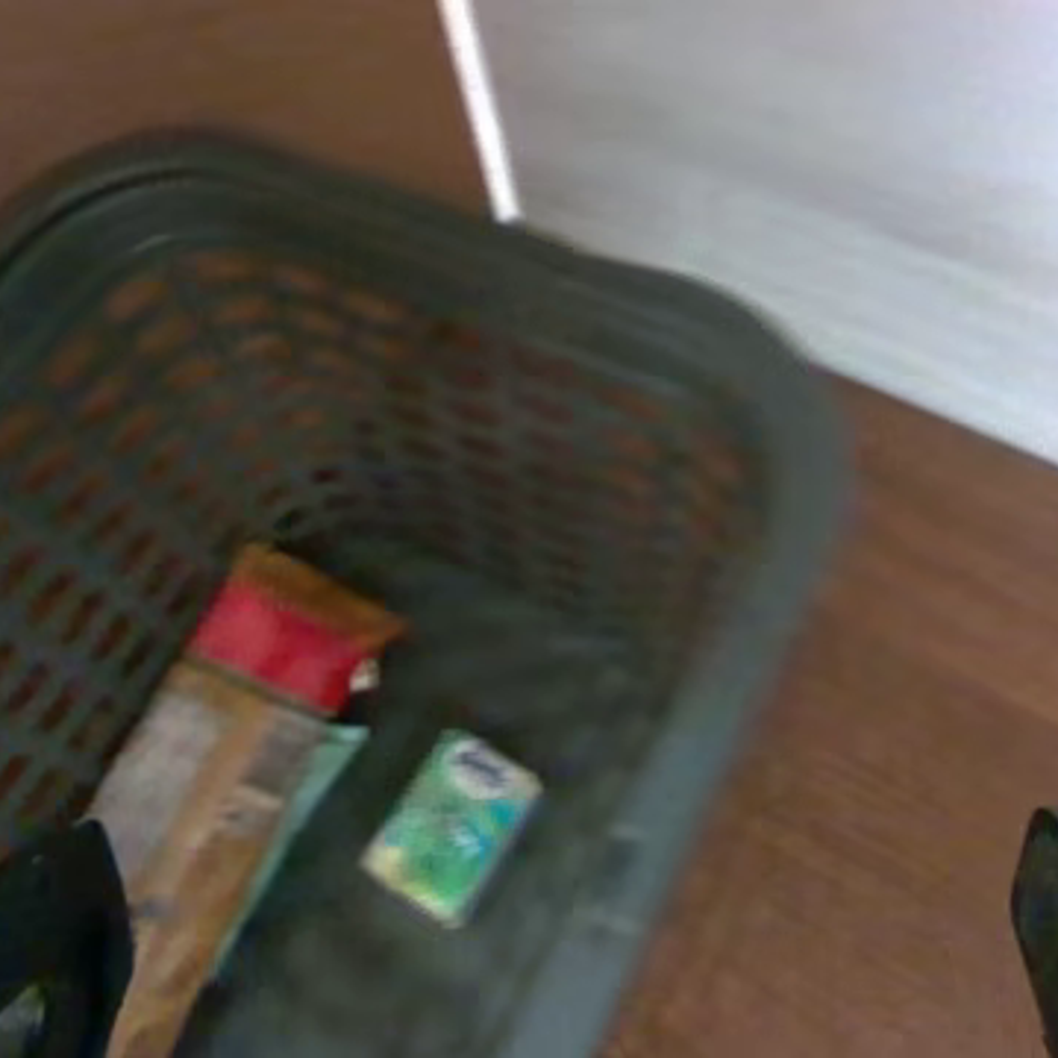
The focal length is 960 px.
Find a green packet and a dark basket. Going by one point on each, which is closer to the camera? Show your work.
Green packet: pixel (459, 818), depth ≈ 46.2 cm
Dark basket: pixel (242, 351), depth ≈ 40.6 cm
Comparison: 40.6 < 46.2
Answer: dark basket
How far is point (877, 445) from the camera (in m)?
0.59
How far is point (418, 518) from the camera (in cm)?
50.1
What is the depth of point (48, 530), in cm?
36.7
